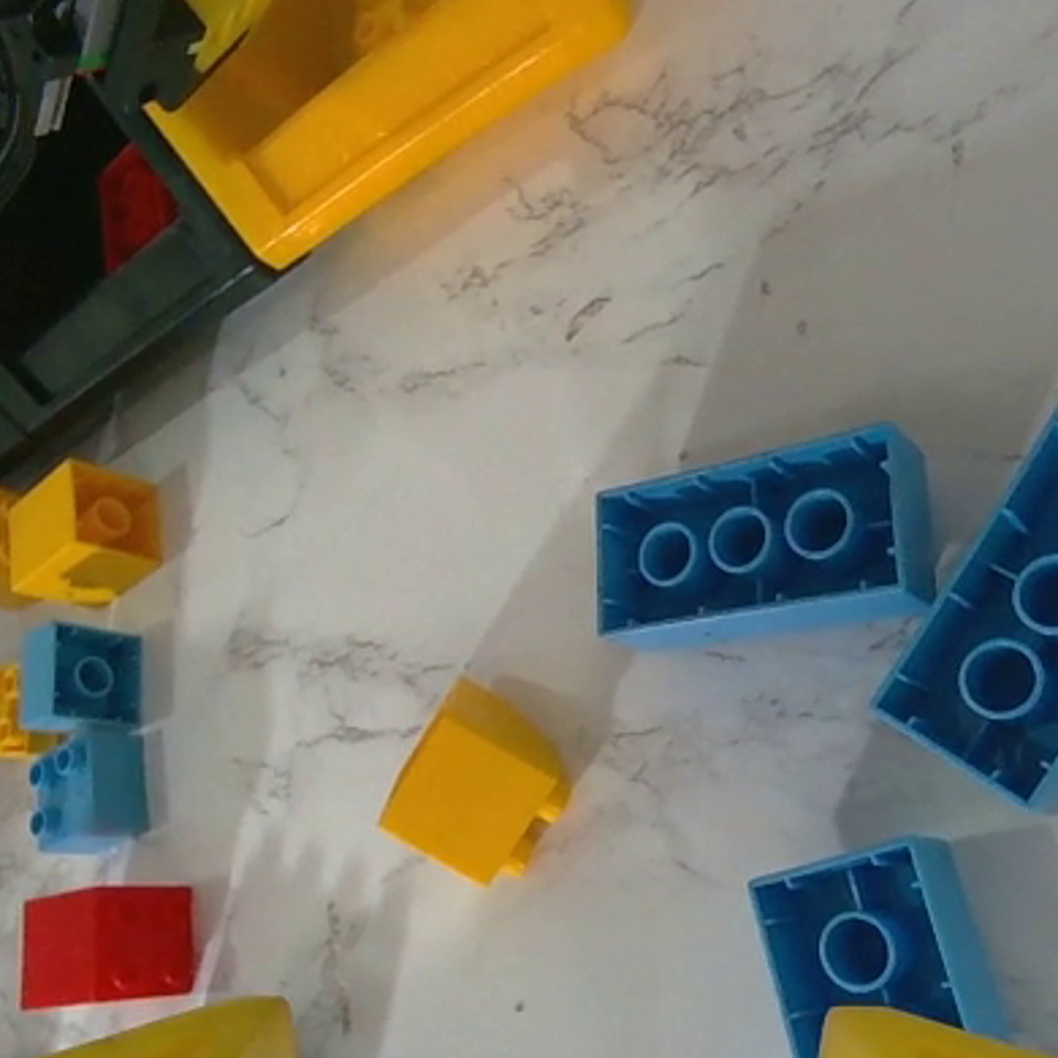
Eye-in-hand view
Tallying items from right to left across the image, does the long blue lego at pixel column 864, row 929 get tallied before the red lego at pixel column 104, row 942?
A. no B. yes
B

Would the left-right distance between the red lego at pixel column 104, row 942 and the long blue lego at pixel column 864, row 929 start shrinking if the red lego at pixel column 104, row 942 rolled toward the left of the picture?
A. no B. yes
A

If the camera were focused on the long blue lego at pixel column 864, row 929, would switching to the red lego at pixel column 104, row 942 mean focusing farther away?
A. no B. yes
B

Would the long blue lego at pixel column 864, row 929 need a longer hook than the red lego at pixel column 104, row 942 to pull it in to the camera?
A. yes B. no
B

